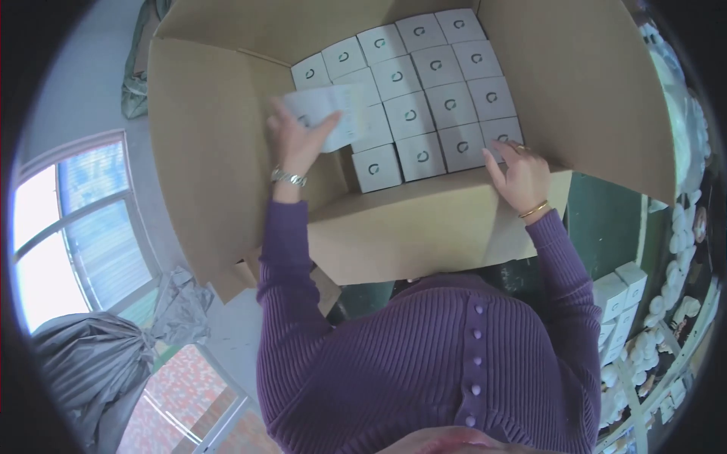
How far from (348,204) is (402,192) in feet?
0.510

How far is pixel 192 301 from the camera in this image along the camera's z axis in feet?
2.817

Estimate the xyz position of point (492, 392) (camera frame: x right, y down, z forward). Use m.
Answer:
(0.108, 0.144, 0.148)

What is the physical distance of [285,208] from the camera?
34.2 centimetres

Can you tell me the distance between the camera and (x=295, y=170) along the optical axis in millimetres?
327

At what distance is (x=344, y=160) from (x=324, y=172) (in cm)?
12.6

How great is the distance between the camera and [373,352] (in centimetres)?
20.4

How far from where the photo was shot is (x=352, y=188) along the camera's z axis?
77.1 centimetres

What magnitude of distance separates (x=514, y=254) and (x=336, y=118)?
44.8 centimetres

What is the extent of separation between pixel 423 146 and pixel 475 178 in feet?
0.506

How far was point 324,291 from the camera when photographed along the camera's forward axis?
1.509 m

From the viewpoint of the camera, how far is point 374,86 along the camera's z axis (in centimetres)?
52.2

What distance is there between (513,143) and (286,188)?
14.29 inches

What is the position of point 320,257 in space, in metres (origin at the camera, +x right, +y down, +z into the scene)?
(-0.118, 0.064, 0.537)

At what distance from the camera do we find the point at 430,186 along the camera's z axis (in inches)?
21.03

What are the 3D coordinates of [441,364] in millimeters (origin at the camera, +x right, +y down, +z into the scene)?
(68, 127, 189)

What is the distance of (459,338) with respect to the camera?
0.211 meters

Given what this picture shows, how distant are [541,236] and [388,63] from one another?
1.745ft
